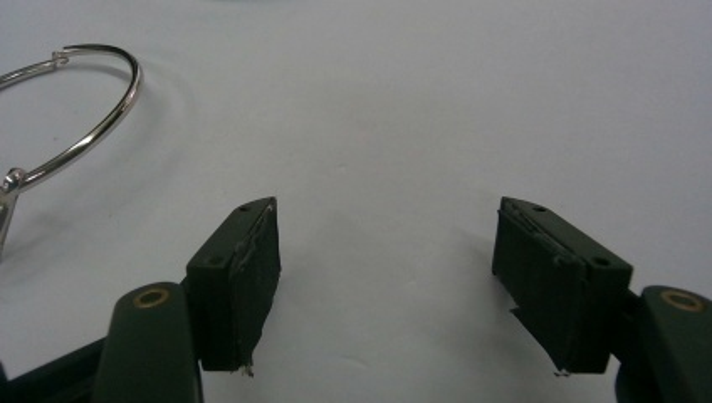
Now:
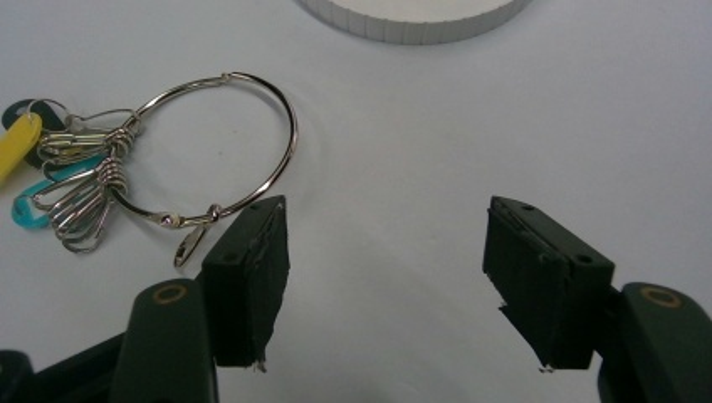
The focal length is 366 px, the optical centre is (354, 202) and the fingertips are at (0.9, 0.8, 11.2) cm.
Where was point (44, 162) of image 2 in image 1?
out of view
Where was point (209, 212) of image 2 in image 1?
[6, 181]
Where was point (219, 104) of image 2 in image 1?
[53, 90]
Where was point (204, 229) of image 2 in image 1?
[3, 206]
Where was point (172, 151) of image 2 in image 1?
out of view
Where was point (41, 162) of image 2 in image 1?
out of view
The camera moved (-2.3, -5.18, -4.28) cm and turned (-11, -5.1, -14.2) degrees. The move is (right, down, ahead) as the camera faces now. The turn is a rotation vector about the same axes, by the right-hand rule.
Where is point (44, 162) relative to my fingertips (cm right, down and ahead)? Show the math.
Same point in image 1: out of view, so can't triangulate
Depth by eye ≈ 16.8 cm
Right of the camera ≈ -14.4 cm
Down from the camera ≈ -1.9 cm
From the fingertips = (right, down, depth) - fingertips = (-14.4, -1.9, 16.8) - (0.9, 0.8, 11.2) = (-15.3, -2.7, 5.6) cm
Between the fingers? no
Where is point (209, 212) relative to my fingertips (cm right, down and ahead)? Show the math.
Same point in image 1: (6, 181)
Lens distortion: small
Corrected for the turn = (6, 181) rotated by (11, 5.1, 14.2) degrees = (71, 34)
Disparity in y = 34 - 212 = -178 px
Pixels from centre = 34 - 202 = -168 px
Depth = (focal length · move down - pixels from centre · move ahead) / disparity = (366 · (-5.18) - (-168) · (-4.28)) / (-178) = (-1895.88 - 719.04) / (-178) = -2614.92 / (-178) = 14.7 cm
Right of the camera = (x - centre x) · depth / focal length = (209 - 354) · 14.7 / 366 = -5.8 cm
Down from the camera = (y - centre y) · depth / focal length = (212 - 202) · 14.7 / 366 = 0.4 cm
From the fingertips = (right, down, depth) - fingertips = (-5.8, 0.4, 14.7) - (0.9, 0.8, 11.2) = (-6.7, -0.4, 3.5) cm
Between the fingers? no
